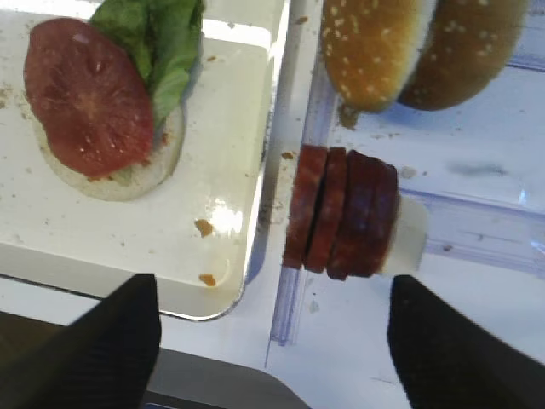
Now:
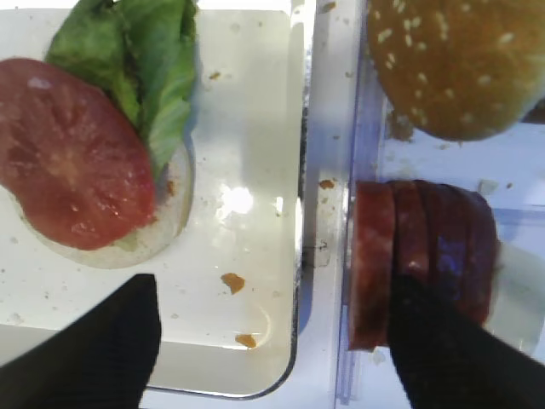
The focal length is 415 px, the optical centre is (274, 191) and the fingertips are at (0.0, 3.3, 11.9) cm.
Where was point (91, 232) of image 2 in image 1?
[98, 161]
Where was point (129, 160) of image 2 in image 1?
[137, 107]
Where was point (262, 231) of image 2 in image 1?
[232, 187]
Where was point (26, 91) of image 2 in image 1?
[70, 43]
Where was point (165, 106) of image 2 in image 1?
[171, 72]
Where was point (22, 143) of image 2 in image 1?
[57, 83]
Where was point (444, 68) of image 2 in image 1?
[356, 53]
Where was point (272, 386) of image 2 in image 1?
[222, 312]
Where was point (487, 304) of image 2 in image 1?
[386, 239]
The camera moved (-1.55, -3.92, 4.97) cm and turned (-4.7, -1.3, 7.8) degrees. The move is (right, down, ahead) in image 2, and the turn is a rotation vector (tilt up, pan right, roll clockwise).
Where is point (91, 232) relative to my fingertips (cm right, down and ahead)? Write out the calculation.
Match in image 1: (98, 161)
Lens distortion: small
With the camera's turn undone = (98, 161) rotated by (4.7, 1.3, -7.8) degrees = (103, 151)
Shift in y = 151 - 232 = -81 px
Pixels from centre = 151 - 191 = -40 px
Depth = (focal length * move down - pixels from centre * move ahead) / shift = (415 * (-3.92) - (-40) * 4.97) / (-81) = (-1626.8 - (-198.8)) / (-81) = -1428 / (-81) = 17.6 cm
Right of the camera = (x - centre x) * depth / focal length = (91 - 274) * 17.6 / 415 = -7.8 cm
Down from the camera = (y - centre y) * depth / focal length = (232 - 191) * 17.6 / 415 = 1.7 cm
Offset = (right, down, depth) - fingertips = (-7.8, 1.7, 17.6) - (0.0, 3.3, 11.9) = (-7.8, -1.6, 5.7) cm
Between the fingers? no
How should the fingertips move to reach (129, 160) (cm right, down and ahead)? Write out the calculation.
Match in image 1: (137, 107)
Lens distortion: small
With the camera's turn undone = (137, 107) rotated by (4.7, 1.3, -7.8) degrees = (132, 91)
Shift in y = 91 - 160 = -69 px
Pixels from centre = 91 - 191 = -100 px
Depth = (focal length * move down - pixels from centre * move ahead) / shift = (415 * (-3.92) - (-100) * 4.97) / (-69) = (-1626.8 - (-497)) / (-69) = -1129.8 / (-69) = 16.4 cm
Right of the camera = (x - centre x) * depth / focal length = (129 - 274) * 16.4 / 415 = -5.7 cm
Down from the camera = (y - centre y) * depth / focal length = (160 - 191) * 16.4 / 415 = -1.2 cm
Offset = (right, down, depth) - fingertips = (-5.7, -1.2, 16.4) - (0.0, 3.3, 11.9) = (-5.7, -4.5, 4.5) cm
Between the fingers? no
